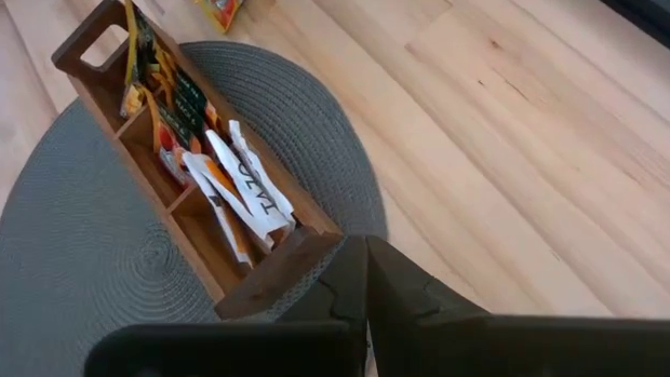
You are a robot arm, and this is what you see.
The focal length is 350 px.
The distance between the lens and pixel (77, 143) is 326 mm.
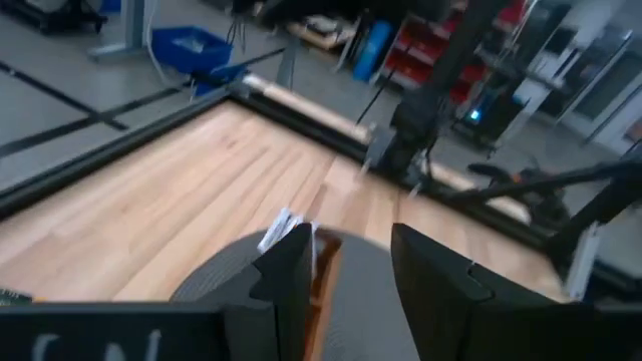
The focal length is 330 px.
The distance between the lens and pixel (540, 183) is 581 mm.
